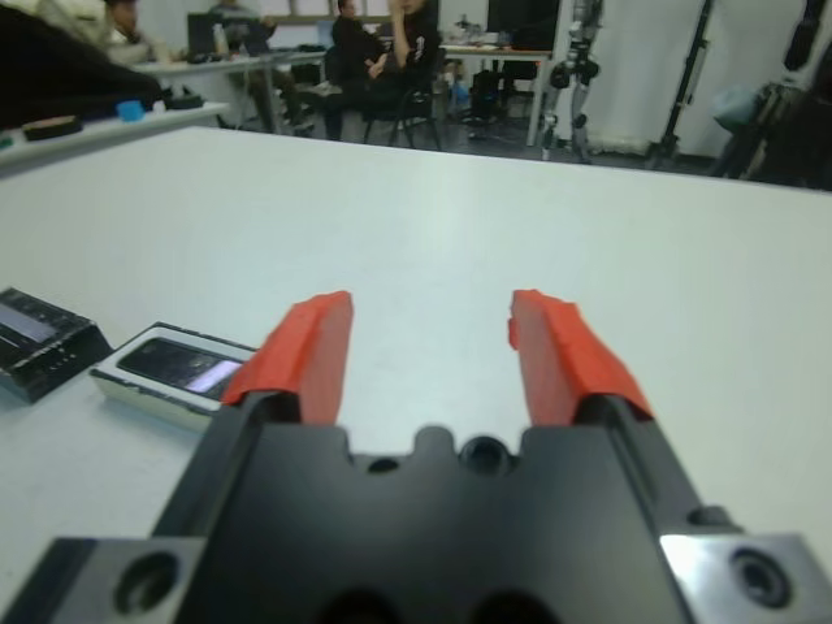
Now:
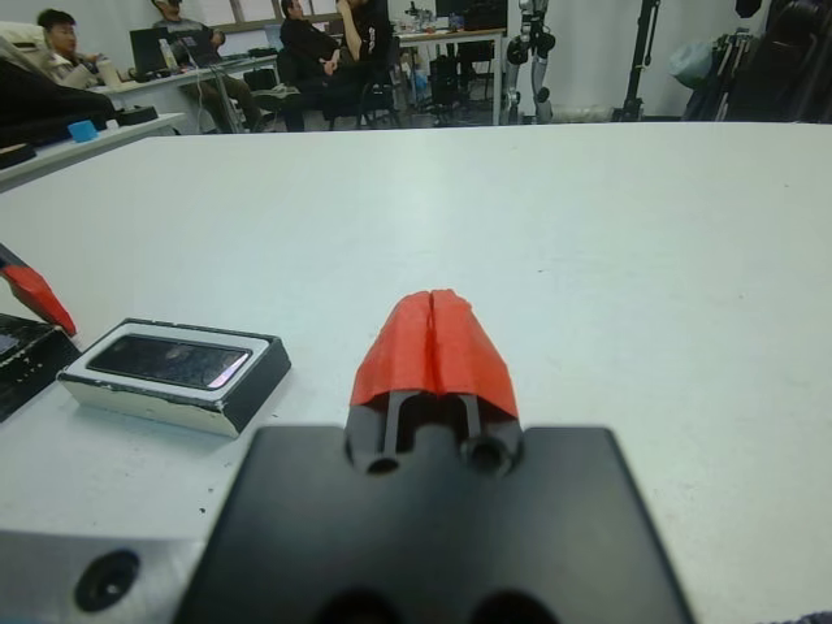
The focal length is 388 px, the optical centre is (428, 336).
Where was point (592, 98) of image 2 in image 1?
[629, 129]
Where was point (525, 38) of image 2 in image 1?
[570, 64]
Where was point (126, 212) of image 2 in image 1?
[165, 204]
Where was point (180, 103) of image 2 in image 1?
[225, 88]
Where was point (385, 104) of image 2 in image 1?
[424, 112]
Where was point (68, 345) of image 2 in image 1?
[101, 340]
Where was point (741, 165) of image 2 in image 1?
[760, 233]
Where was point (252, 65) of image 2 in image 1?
[301, 60]
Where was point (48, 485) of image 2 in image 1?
[70, 473]
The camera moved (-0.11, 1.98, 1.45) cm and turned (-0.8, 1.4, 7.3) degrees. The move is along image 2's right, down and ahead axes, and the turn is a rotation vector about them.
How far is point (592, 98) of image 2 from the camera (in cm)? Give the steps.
Match in image 1: (629, 129)
Lens distortion: small
Corrected for the turn = (629, 129) rotated by (0.8, -1.4, -7.3) degrees = (591, 101)
Shift in y = 101 - 98 = 3 px, too small to triangulate
Depth ~ 296.1 cm
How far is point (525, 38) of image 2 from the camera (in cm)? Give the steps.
Match in image 1: (570, 64)
Lens distortion: small
Corrected for the turn = (570, 64) rotated by (0.8, -1.4, -7.3) degrees = (525, 43)
Shift in y = 43 - 38 = 5 px, too small to triangulate
Depth ~ 245.2 cm
